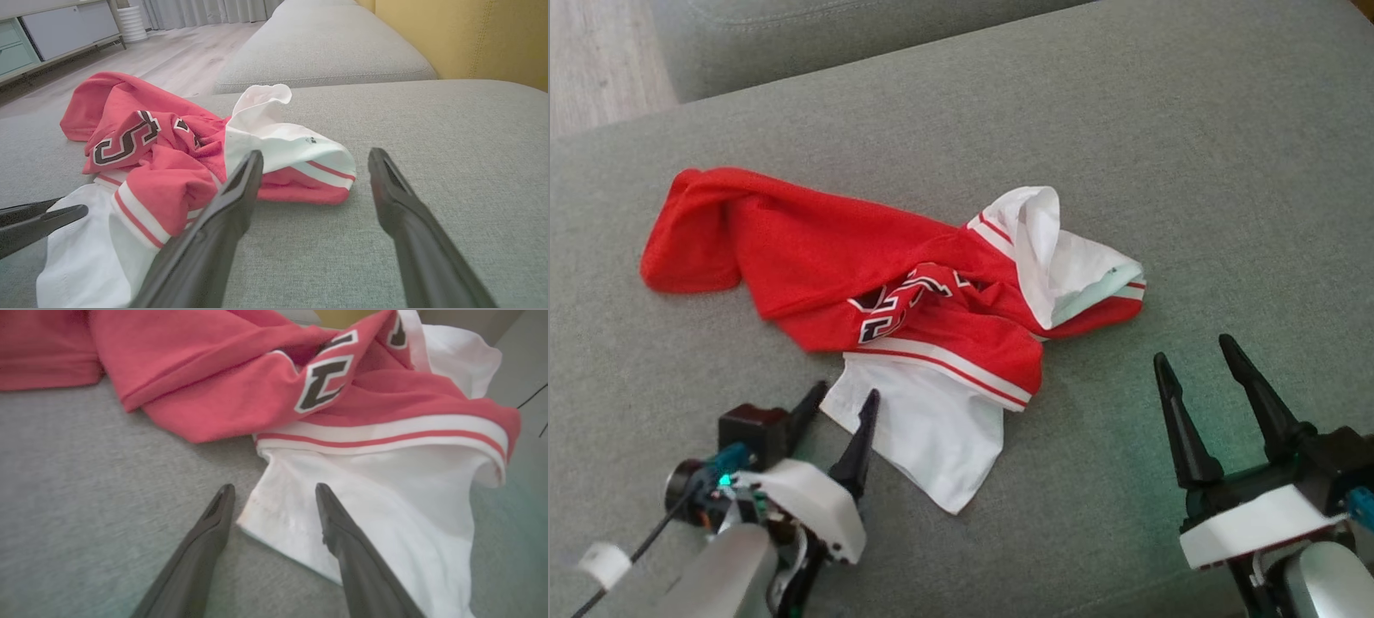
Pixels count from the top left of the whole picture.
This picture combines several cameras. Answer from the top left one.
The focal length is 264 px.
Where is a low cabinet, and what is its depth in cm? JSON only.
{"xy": [33, 35], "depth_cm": 178.9}
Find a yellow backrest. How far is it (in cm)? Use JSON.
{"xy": [505, 2], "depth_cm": 47.9}
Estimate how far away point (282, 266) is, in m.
0.179
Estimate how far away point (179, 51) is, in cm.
241.6
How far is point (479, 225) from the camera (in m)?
0.193
